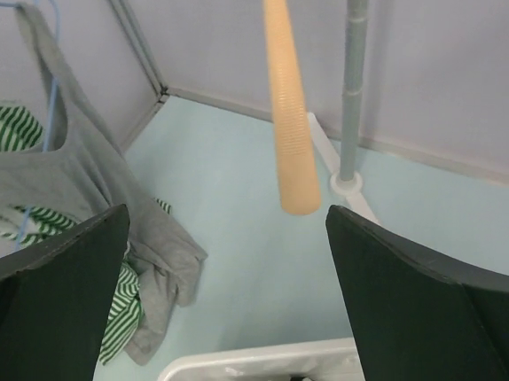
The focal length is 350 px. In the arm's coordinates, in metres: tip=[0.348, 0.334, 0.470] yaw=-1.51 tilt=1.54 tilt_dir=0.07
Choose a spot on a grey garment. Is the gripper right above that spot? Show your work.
Grey garment: pixel (82, 176)
Spot straight below the gripper: (288, 345)
Offset right in the image ≈ -0.245 m
Offset up in the image ≈ 0.195 m
Image right, in the arm's axes = (cos(yaw), sin(yaw)) = (cos(-1.51), sin(-1.51)) = (0.061, -0.998)
Image up, in the arm's axes = (-sin(yaw), cos(yaw)) = (0.998, 0.061)
Move = offset right * image right + offset up * image up = -0.245 * (0.061, -0.998) + 0.195 * (0.998, 0.061) = (0.180, 0.256) m
Goal = tip + move = (0.348, 0.334) + (0.180, 0.256) = (0.528, 0.590) m
Distance to move = sqrt(0.180^2 + 0.256^2) = 0.313 m
Lined up (within 0.02 m)? 0.313 >= 0.02, so no
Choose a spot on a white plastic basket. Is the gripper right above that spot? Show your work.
White plastic basket: pixel (330, 361)
Spot straight below the gripper: (288, 345)
Offset right in the image ≈ 0.042 m
Offset up in the image ≈ -0.010 m
Image right, in the arm's axes = (cos(yaw), sin(yaw)) = (cos(-1.51), sin(-1.51)) = (0.061, -0.998)
Image up, in the arm's axes = (-sin(yaw), cos(yaw)) = (0.998, 0.061)
Move = offset right * image right + offset up * image up = 0.042 * (0.061, -0.998) + (-0.010) * (0.998, 0.061) = (-0.007, -0.043) m
Goal = tip + move = (0.348, 0.334) + (-0.007, -0.043) = (0.341, 0.291) m
Distance to move = sqrt((-0.007)^2 + (-0.043)^2) = 0.044 m
Lined up (within 0.02 m)? 0.044 >= 0.02, so no
